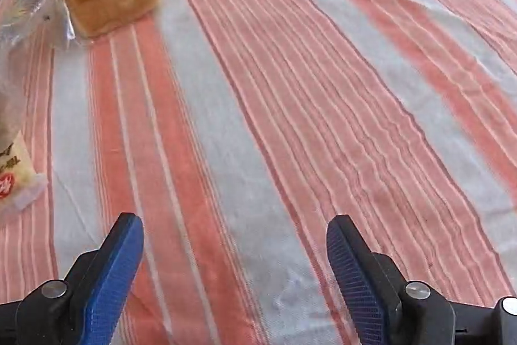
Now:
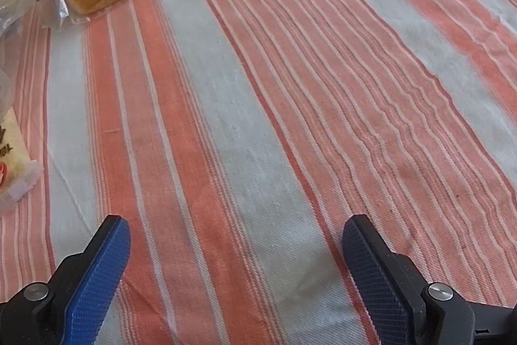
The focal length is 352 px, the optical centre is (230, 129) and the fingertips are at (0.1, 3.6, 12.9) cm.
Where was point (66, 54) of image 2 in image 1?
[70, 74]
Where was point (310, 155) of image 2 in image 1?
[294, 181]
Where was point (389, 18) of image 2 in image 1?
[372, 58]
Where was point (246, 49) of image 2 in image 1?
[240, 82]
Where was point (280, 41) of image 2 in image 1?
[270, 76]
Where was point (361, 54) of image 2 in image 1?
[344, 91]
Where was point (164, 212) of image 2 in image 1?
[162, 227]
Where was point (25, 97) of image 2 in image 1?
[29, 112]
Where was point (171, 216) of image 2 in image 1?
[169, 230]
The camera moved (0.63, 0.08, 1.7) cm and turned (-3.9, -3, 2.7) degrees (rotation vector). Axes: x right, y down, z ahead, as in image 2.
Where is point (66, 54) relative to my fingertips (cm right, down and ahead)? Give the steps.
In image 1: (70, 74)
Lens distortion: too large to triangulate
Depth ≈ 20.1 cm
Right of the camera ≈ -10.3 cm
Down from the camera ≈ -4.7 cm
Offset = (right, down, depth) − fingertips = (-10.3, -4.7, 20.1) − (0.1, 3.6, 12.9) = (-10.4, -8.3, 7.2) cm
Would the fingertips close on that exact spot? no
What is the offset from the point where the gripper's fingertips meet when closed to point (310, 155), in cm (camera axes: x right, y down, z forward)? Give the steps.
In image 1: (294, 181)
Lens distortion: small
Corrected for the turn = (294, 181) rotated by (3.9, 3, -2.7) degrees = (315, 154)
Parallax in x = 315 − 310 = 5 px, too small to triangulate
Depth ≈ 13.9 cm
Right of the camera = (x − centre x) × depth / focal length = (310 − 230) × 13.9 / 352 = 3.2 cm
Down from the camera = (y − centre y) × depth / focal length = (155 − 129) × 13.9 / 352 = 1.0 cm
Offset = (right, down, depth) − fingertips = (3.2, 1.0, 13.9) − (0.1, 3.6, 12.9) = (3.1, -2.6, 1.0) cm
Would the fingertips close on that exact spot? no
